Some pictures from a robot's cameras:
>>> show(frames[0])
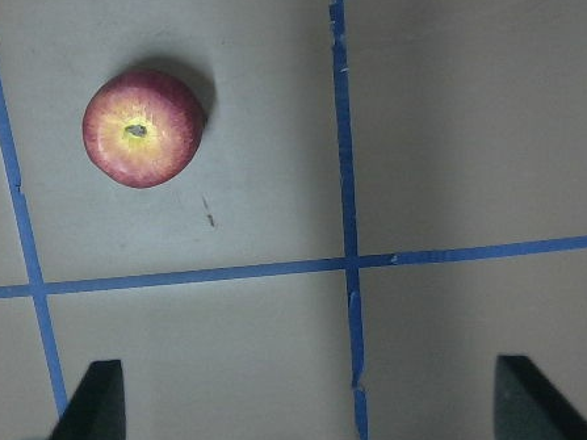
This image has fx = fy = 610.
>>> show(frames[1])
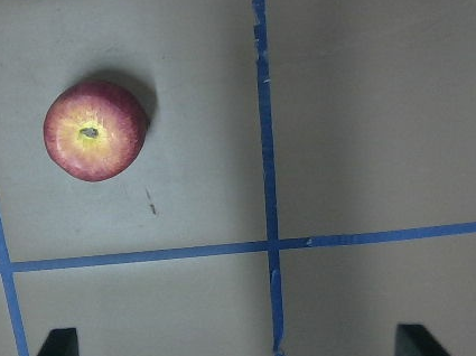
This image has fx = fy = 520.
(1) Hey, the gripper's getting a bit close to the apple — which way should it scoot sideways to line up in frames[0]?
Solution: left
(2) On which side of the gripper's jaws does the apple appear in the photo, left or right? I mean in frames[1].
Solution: left
